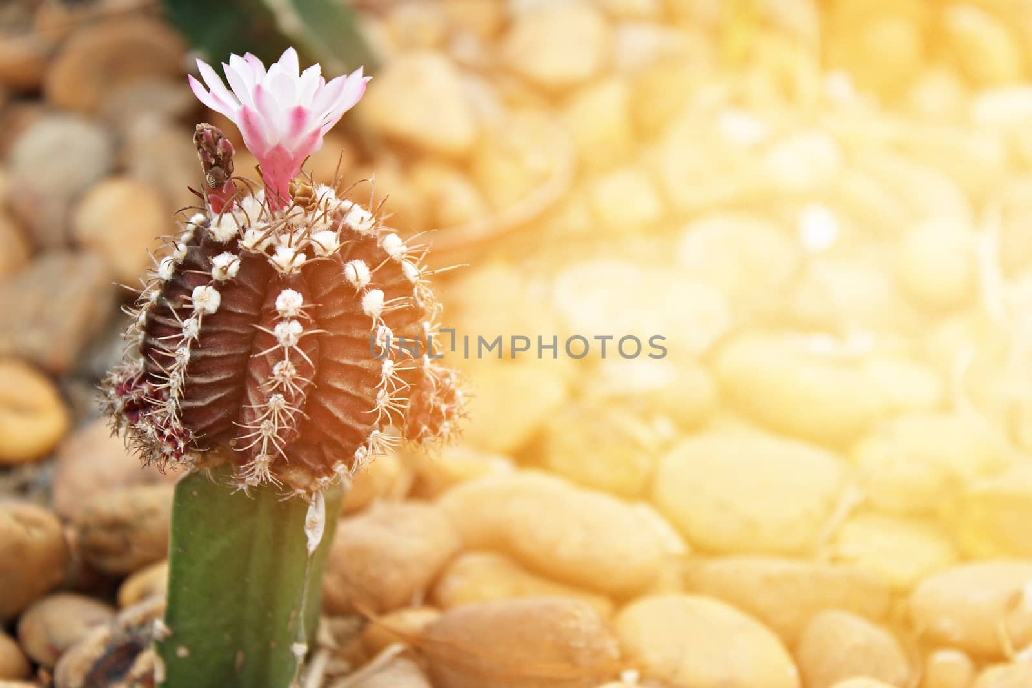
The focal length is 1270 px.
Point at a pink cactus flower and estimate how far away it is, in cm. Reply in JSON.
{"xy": [280, 109], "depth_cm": 16.8}
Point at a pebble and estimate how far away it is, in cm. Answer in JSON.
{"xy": [558, 530], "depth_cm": 24.6}
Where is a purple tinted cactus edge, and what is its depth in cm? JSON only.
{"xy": [280, 336], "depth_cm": 16.7}
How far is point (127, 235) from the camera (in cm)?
33.3
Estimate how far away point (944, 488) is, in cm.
27.2
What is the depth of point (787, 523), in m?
0.265
